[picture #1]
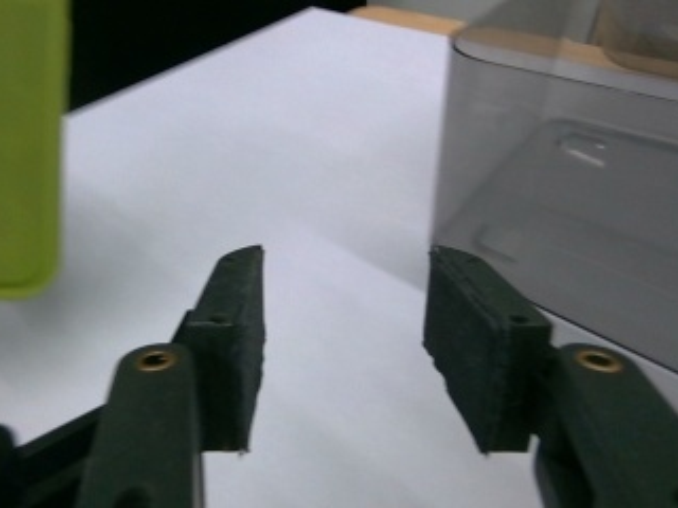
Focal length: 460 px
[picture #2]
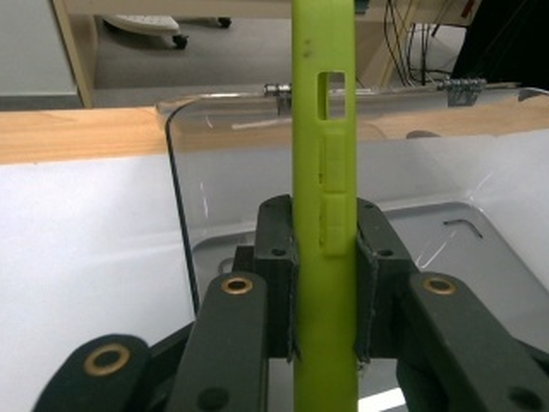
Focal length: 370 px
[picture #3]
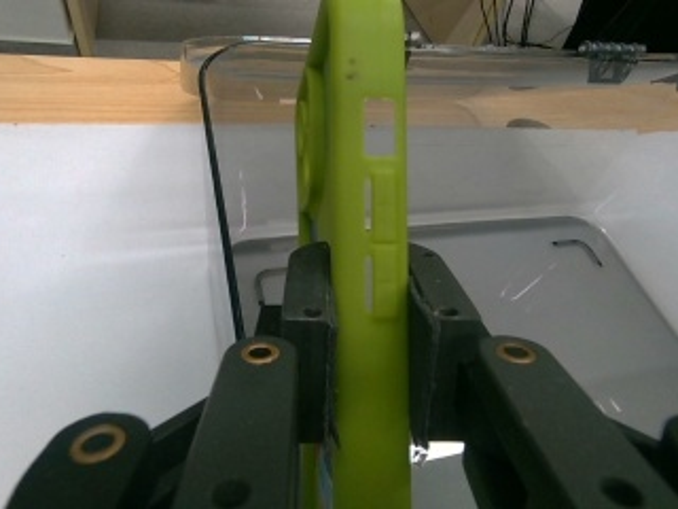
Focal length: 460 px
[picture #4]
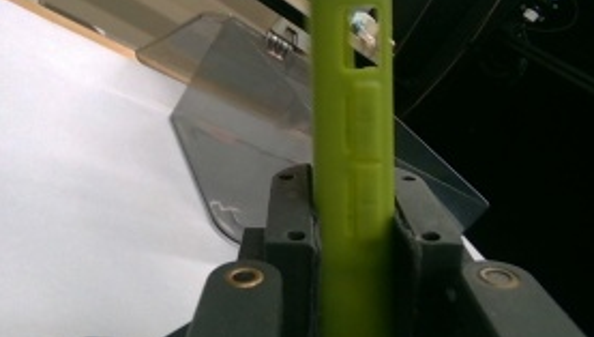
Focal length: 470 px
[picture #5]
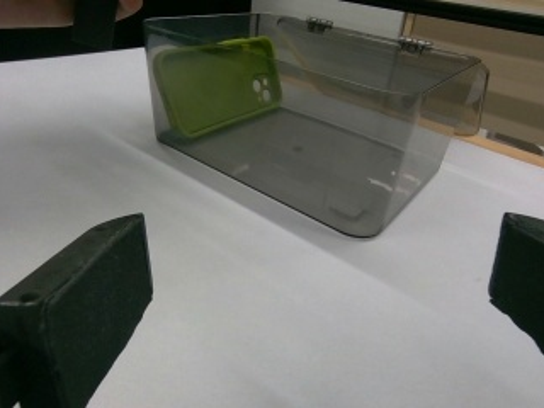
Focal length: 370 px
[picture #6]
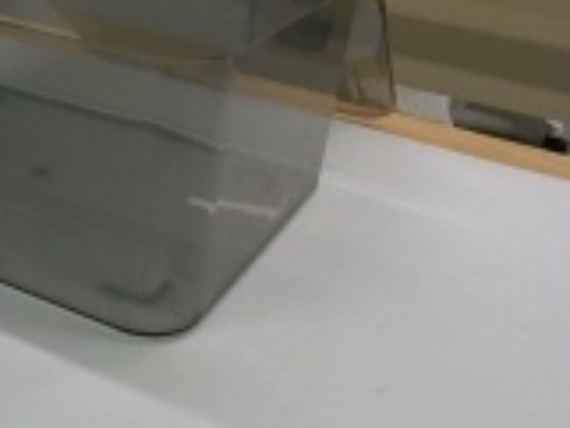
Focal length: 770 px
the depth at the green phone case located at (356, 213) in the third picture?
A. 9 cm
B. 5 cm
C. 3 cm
A
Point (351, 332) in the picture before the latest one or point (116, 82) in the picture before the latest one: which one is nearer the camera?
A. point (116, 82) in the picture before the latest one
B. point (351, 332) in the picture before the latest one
B
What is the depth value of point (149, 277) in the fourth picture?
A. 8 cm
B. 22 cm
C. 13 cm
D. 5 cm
B
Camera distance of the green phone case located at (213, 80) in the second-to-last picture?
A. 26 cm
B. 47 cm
A
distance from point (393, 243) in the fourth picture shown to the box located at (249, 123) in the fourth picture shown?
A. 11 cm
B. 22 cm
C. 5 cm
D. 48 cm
B
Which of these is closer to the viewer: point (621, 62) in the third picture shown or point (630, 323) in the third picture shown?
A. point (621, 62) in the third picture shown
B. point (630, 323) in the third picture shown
A
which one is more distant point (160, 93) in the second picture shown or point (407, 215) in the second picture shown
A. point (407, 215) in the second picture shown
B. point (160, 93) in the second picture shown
B
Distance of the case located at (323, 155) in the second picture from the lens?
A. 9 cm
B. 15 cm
A
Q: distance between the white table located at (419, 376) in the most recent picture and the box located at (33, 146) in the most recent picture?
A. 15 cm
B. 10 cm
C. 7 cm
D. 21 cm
A
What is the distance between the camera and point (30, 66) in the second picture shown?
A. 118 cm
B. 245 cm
A
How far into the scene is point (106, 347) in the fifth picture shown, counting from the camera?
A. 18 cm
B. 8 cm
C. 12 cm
B
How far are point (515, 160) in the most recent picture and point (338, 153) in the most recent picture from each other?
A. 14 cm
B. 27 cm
A
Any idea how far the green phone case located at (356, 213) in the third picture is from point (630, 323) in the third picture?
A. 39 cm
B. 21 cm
B
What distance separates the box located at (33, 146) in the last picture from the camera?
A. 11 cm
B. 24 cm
B
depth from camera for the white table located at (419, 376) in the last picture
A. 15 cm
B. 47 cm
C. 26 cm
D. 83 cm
C
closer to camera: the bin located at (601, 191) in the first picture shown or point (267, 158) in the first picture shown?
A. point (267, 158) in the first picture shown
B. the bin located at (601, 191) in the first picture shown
B
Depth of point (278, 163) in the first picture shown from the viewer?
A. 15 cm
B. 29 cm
B
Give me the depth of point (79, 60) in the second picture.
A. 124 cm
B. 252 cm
A
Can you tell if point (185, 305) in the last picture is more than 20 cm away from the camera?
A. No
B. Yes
B
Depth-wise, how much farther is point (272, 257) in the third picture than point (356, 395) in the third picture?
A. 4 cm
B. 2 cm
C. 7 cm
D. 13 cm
D
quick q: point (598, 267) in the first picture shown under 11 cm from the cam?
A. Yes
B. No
B
